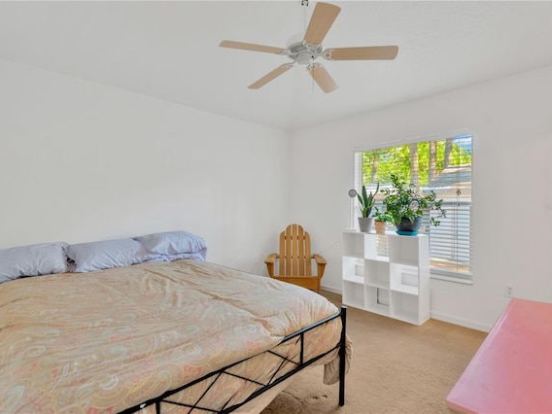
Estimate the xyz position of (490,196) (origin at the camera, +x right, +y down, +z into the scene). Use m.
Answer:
(2.14, -0.10, 2.98)

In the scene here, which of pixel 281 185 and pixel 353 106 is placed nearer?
pixel 353 106

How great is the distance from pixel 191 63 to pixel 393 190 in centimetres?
265

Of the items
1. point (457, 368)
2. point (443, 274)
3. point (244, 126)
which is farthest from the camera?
point (244, 126)

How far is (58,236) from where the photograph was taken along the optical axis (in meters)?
2.71

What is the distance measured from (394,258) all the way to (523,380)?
8.65 ft

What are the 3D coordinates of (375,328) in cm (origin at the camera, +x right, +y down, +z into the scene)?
(102, 125, 301)

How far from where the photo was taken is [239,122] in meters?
4.22

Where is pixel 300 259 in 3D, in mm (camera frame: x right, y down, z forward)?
(347, 755, 4158)

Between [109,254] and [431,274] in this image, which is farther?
[431,274]

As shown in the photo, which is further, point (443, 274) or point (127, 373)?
point (443, 274)

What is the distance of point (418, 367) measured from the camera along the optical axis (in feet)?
7.55

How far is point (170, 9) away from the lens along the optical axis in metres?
1.90

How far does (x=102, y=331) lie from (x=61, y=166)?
2.15 m

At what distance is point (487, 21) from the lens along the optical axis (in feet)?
6.67

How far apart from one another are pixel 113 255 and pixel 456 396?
108 inches

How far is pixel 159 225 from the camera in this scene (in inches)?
134

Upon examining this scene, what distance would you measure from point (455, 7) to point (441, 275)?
2.56m

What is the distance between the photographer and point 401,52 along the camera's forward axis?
241cm

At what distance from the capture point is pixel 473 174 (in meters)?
3.08

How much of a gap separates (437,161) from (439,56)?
4.04 ft

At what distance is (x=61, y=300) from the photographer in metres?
1.71

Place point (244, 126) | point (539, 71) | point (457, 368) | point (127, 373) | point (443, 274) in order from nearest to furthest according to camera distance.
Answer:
point (127, 373)
point (457, 368)
point (539, 71)
point (443, 274)
point (244, 126)
